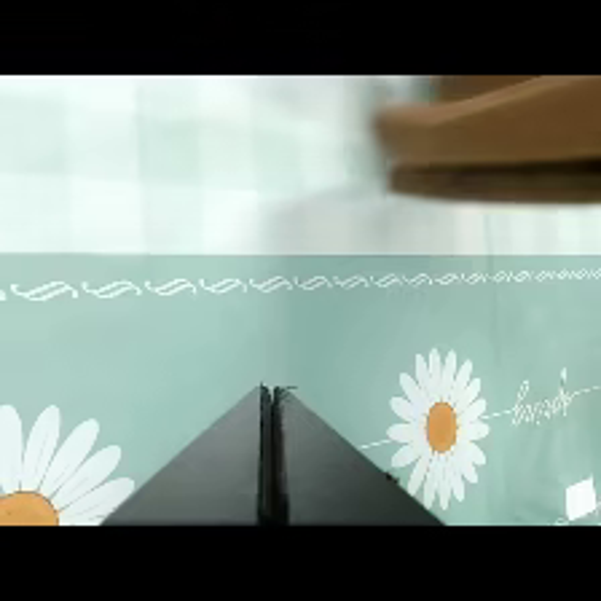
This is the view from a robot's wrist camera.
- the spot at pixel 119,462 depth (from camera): 13.1 in
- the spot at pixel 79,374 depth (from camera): 12.7 in
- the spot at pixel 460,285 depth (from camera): 20.1 in
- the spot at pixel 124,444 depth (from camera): 13.2 in
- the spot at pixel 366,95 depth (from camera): 18.0 in
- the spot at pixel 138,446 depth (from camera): 13.3 in
